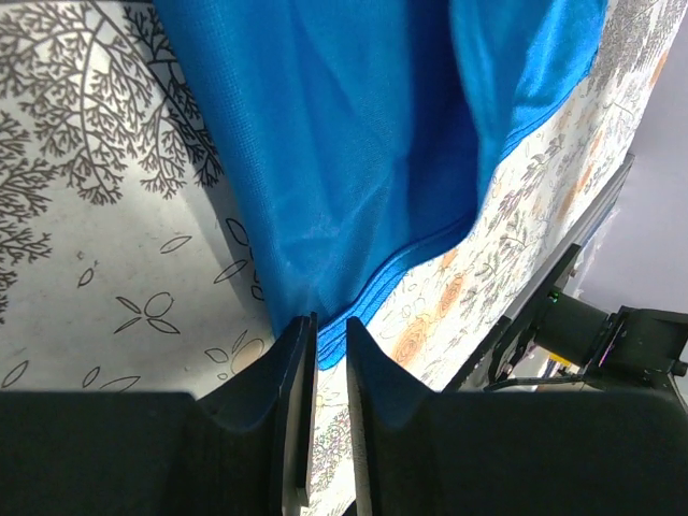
Question: tool tip to the cloth @ column 371, row 99, distance please
I need it in cm. Digits only.
Answer: 6.9

